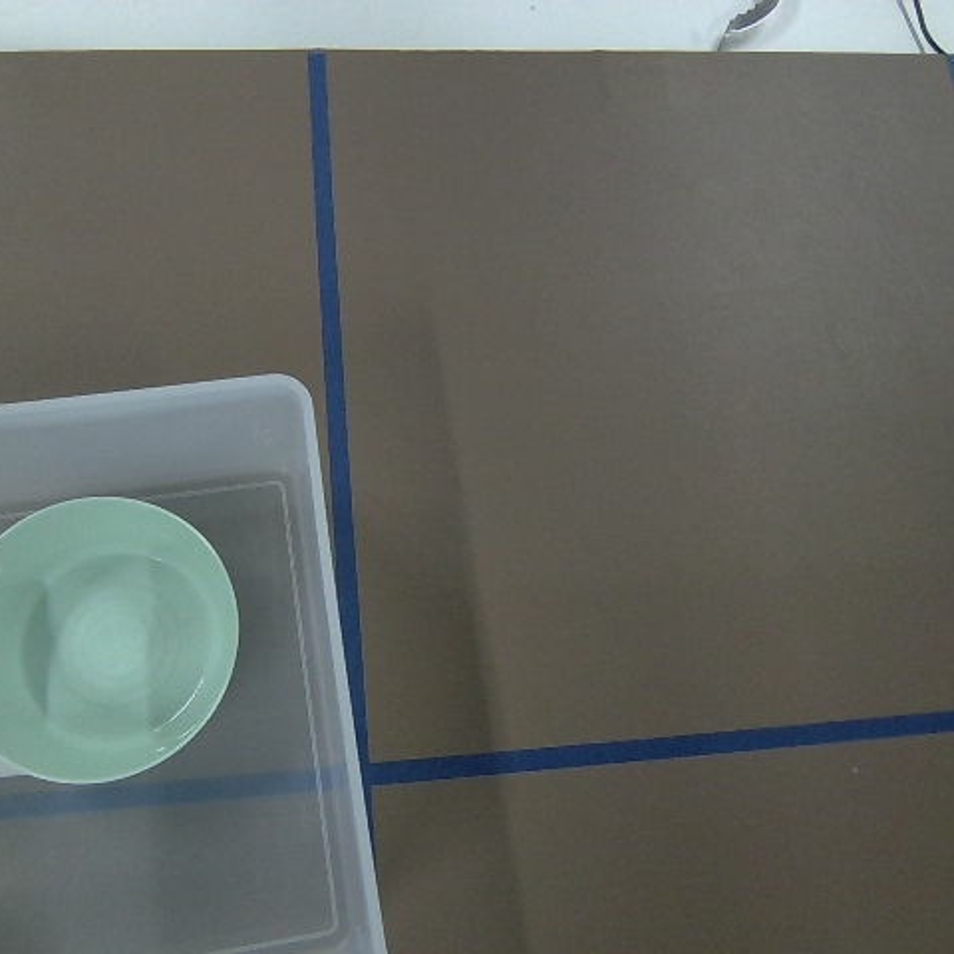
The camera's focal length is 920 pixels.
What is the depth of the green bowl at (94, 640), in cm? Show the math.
Actual span ≈ 12.3 cm
Opposite edges: (92, 497), (92, 784)
Apparent span = 784 - 497 = 287 px
Distance = focal length · actual span / apparent span = 920 · 12.3 / 287 = 39.4 cm
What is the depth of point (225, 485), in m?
0.46
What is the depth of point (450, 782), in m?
0.43
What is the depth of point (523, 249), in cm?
51.1
